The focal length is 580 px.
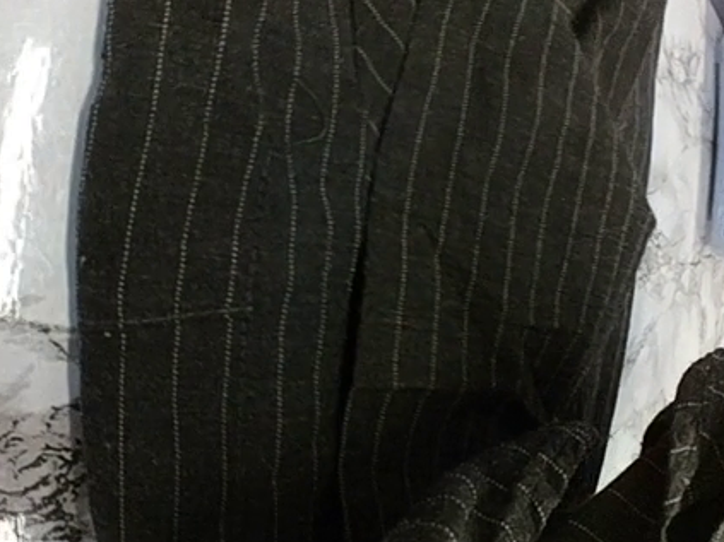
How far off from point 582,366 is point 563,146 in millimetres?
73

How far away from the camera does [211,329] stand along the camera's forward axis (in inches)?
4.54

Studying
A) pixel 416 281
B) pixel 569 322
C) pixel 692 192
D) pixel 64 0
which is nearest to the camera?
pixel 64 0

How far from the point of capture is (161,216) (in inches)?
4.13

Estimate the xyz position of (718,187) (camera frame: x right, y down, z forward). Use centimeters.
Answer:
(28.3, -7.2, 39.9)

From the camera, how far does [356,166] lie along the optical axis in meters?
0.14

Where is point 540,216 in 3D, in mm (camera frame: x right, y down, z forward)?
(53, -17, 167)

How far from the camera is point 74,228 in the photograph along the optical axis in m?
0.11

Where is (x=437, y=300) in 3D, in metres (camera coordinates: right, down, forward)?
(0.020, 0.008, 0.154)

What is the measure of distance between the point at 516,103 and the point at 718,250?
34.8 cm

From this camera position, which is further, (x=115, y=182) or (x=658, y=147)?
(x=658, y=147)

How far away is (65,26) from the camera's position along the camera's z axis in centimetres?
9.8

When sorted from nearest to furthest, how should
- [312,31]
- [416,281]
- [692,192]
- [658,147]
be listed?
[312,31] < [416,281] < [658,147] < [692,192]

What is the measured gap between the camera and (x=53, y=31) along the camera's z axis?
9.6 centimetres

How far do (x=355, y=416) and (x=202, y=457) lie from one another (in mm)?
43

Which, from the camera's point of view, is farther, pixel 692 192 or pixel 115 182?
pixel 692 192

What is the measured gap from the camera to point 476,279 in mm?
159

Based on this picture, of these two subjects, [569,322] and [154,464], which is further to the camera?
[569,322]

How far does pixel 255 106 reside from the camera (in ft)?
0.38

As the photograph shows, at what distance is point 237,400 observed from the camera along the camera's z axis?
0.12m

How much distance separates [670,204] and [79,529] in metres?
0.37

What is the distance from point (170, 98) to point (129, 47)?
13mm

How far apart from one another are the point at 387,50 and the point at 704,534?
139mm
